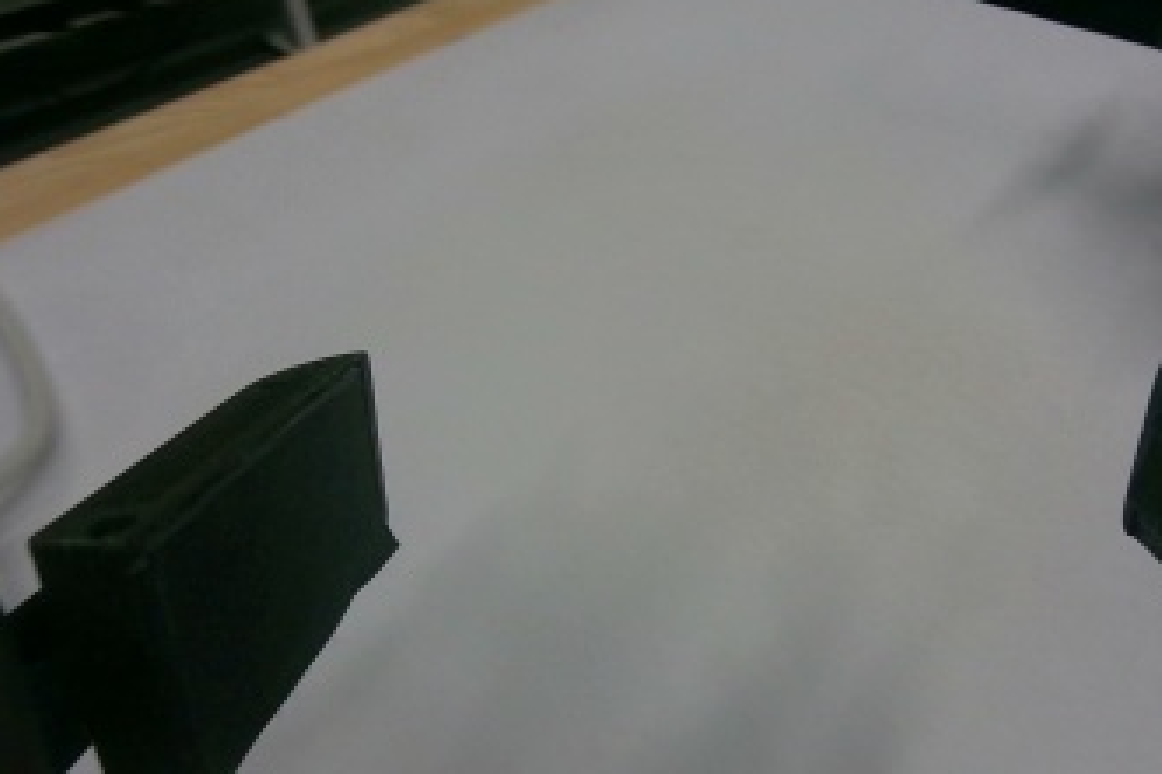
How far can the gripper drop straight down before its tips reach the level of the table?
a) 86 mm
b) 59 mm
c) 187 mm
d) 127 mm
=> d)
